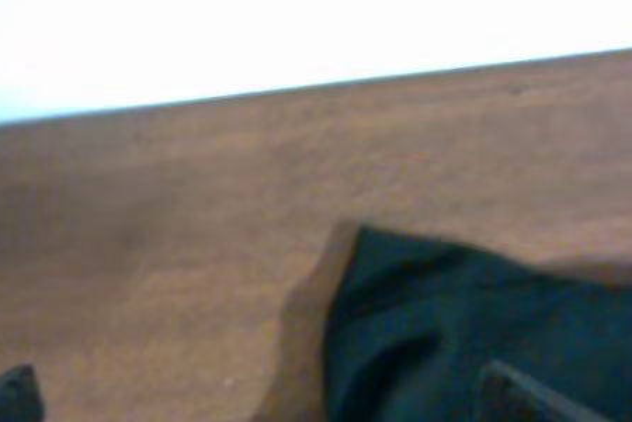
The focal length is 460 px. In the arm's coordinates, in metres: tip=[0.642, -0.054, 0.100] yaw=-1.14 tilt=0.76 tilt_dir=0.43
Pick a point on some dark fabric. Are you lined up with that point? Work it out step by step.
Dark fabric: at (440, 308)
Going straight down, the gripper lands at: (259, 379)
Offset right in the image ≈ 0.080 m
Offset up in the image ≈ 0.029 m
Image right, in the arm's axes = (cos(yaw), sin(yaw)) = (cos(-1.14), sin(-1.14)) = (0.418, -0.909)
Image up, in the arm's axes = (-sin(yaw), cos(yaw)) = (0.909, 0.418)
Move = offset right × image right + offset up × image up = 0.080 × (0.418, -0.909) + 0.029 × (0.909, 0.418) = (0.060, -0.061) m
New position = tip + move = (0.642, -0.054) + (0.060, -0.061) = (0.702, -0.115) m
Distance to move = √(0.060² + (-0.061)²) = 0.086 m
Lined up (within 0.02 m)? 0.086 ≥ 0.02, so no
